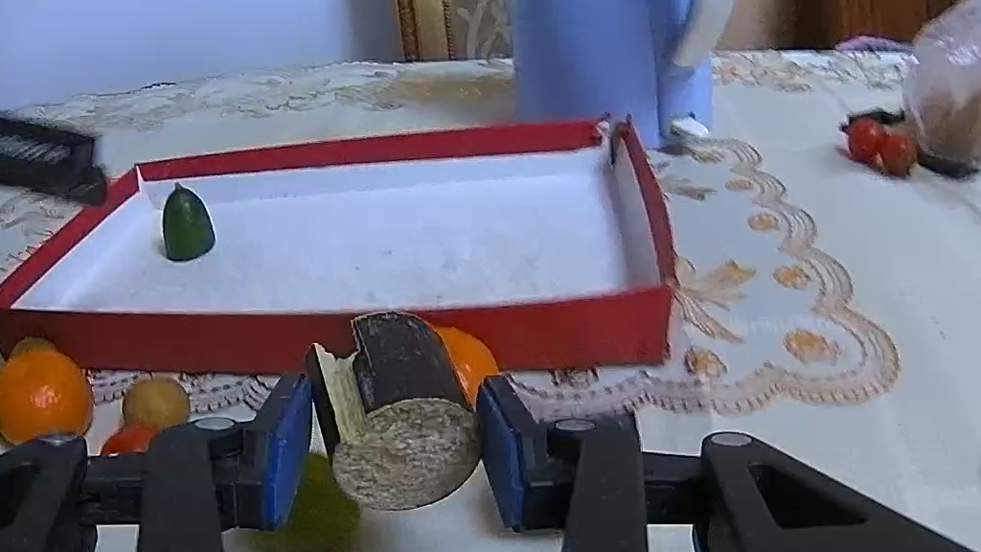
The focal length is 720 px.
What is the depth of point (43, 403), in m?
0.25
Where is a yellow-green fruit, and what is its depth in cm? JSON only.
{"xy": [318, 529], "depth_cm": 19.2}
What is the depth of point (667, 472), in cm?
8.9
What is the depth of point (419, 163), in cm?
43.6
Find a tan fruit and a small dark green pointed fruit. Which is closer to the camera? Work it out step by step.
Tan fruit: pixel (159, 403), depth ≈ 25.2 cm
Small dark green pointed fruit: pixel (186, 222), depth ≈ 38.9 cm
Depths: 25.2 < 38.9
Answer: tan fruit
